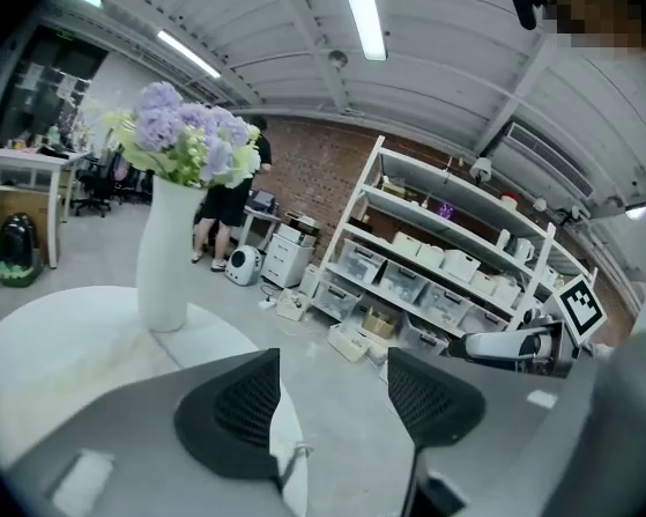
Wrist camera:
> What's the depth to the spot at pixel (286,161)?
approx. 8.5 feet
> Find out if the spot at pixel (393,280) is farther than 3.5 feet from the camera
yes
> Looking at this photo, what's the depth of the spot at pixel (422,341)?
approx. 4.3 feet
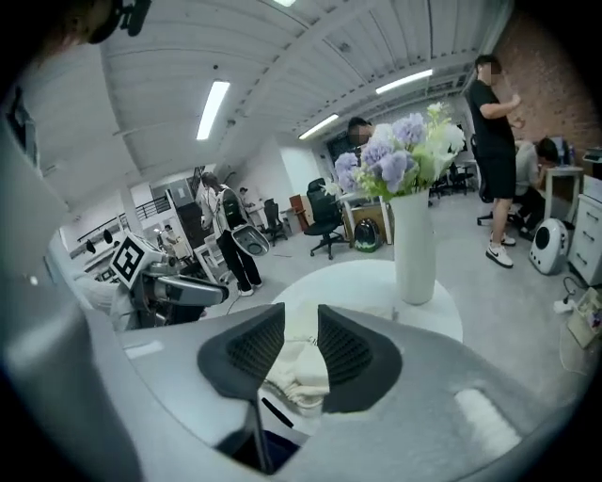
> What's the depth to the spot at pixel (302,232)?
approx. 12.3 feet
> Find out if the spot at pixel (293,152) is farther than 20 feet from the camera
no
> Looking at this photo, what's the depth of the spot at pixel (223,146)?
approx. 9.5 feet
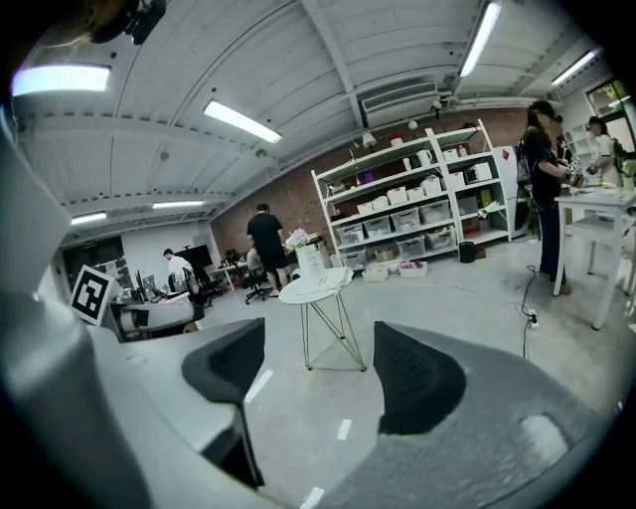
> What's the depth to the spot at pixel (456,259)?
approx. 5.6 feet
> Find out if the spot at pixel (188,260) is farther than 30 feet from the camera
no
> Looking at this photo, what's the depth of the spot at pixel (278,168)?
approx. 10.5 feet
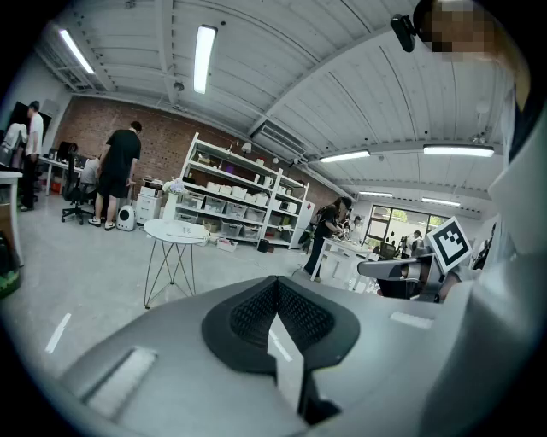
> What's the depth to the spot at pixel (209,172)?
approx. 8.6 feet
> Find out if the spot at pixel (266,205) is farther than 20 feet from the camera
no
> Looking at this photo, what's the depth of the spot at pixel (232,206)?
approx. 8.2 feet
